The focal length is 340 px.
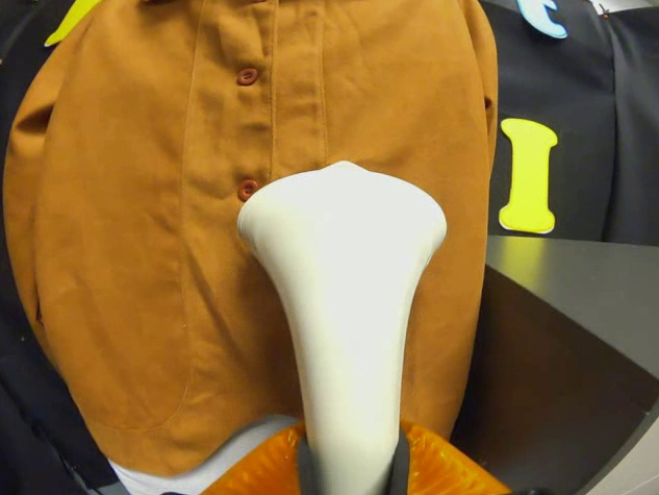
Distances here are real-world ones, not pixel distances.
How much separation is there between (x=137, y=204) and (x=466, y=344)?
0.870 feet

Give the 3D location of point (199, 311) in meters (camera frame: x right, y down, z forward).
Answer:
(-0.092, 0.049, 0.223)

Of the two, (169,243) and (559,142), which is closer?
(169,243)

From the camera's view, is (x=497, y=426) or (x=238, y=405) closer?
(x=497, y=426)

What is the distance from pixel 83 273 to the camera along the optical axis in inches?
8.39

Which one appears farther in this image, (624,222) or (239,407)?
(624,222)

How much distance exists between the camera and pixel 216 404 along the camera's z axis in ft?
0.73

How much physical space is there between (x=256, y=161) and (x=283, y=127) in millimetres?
31

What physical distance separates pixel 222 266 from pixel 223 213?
0.04m

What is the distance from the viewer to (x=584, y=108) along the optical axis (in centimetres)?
63.4

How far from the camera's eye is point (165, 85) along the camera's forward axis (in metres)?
0.21

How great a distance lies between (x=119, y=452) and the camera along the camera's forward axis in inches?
8.49

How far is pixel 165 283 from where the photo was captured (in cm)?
22.3

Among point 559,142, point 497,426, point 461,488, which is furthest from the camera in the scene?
point 559,142

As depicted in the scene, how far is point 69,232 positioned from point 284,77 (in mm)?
205

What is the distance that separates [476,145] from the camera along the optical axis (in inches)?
8.46

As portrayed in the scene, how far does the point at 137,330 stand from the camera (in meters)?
0.22

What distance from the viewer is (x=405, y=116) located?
216 mm

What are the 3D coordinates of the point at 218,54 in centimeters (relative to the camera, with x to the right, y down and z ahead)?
(-8.5, -16.6, 20.6)

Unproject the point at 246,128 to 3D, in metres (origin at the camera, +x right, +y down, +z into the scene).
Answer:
(-0.057, -0.093, 0.215)

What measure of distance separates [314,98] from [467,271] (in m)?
0.17

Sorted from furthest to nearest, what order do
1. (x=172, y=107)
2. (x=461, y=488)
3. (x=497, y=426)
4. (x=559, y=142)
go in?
(x=559, y=142), (x=172, y=107), (x=497, y=426), (x=461, y=488)

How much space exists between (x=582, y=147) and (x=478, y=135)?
2.381ft
